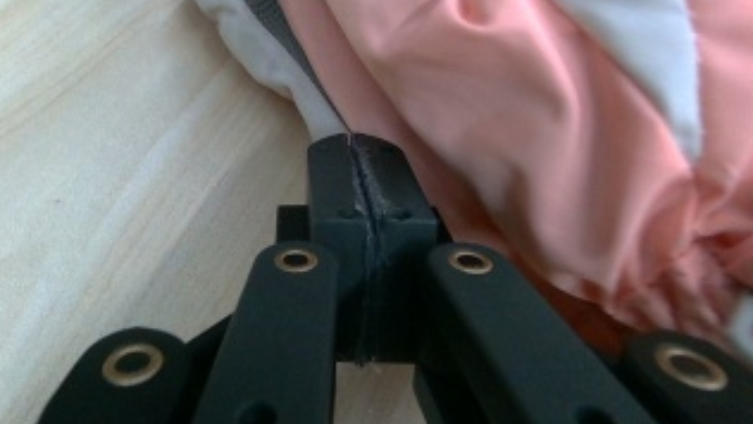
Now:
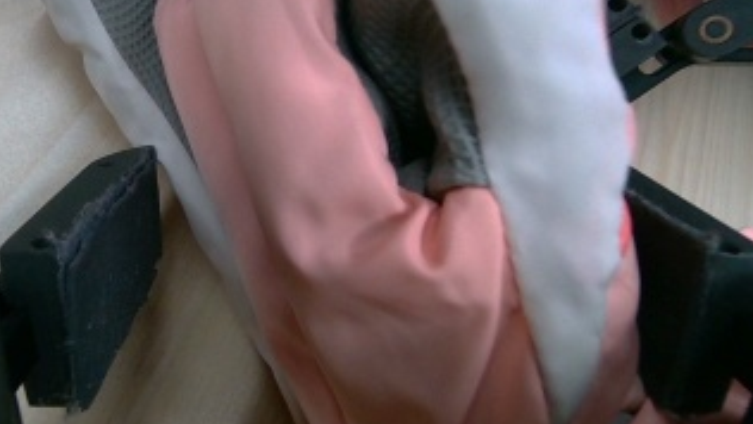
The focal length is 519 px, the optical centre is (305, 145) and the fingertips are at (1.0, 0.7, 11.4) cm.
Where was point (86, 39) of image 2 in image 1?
[223, 2]
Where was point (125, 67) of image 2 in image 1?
[254, 19]
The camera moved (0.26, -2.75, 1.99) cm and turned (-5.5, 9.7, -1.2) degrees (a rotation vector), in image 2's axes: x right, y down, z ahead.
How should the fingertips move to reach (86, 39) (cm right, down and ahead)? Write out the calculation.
In image 1: (223, 2)
Lens distortion: small
Without the rotation = (223, 2) rotated by (5.5, -9.7, 1.2) degrees = (129, -64)
Parallax in y = -64 - 39 = -103 px
Pixels from centre = -64 - 145 = -209 px
Depth = (focal length * move down - pixels from centre * move ahead) / parallax = (519 * (-2.75) - (-209) * 1.99) / (-103) = (-1427.25 - (-415.91)) / (-103) = -1011.34 / (-103) = 9.8 cm
Right of the camera = (x - centre x) * depth / focal length = (86 - 305) * 9.8 / 519 = -4.1 cm
Down from the camera = (y - centre y) * depth / focal length = (39 - 145) * 9.8 / 519 = -2.0 cm
From the fingertips = (right, down, depth) - fingertips = (-4.1, -2.0, 9.8) - (1.0, 0.7, 11.4) = (-5.1, -2.7, -1.6) cm
If I closed now, would that point be between the fingertips? no
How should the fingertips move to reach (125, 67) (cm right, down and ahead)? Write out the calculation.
In image 1: (254, 19)
Lens distortion: small
Without the rotation = (254, 19) rotated by (5.5, -9.7, 1.2) degrees = (163, -42)
Parallax in y = -42 - 67 = -109 px
Pixels from centre = -42 - 145 = -187 px
Depth = (focal length * move down - pixels from centre * move ahead) / parallax = (519 * (-2.75) - (-187) * 1.99) / (-109) = (-1427.25 - (-372.13)) / (-109) = -1055.12 / (-109) = 9.7 cm
Right of the camera = (x - centre x) * depth / focal length = (125 - 305) * 9.7 / 519 = -3.4 cm
Down from the camera = (y - centre y) * depth / focal length = (67 - 145) * 9.7 / 519 = -1.5 cm
From the fingertips = (right, down, depth) - fingertips = (-3.4, -1.5, 9.7) - (1.0, 0.7, 11.4) = (-4.4, -2.2, -1.7) cm
If I closed now, would that point be between the fingertips? no
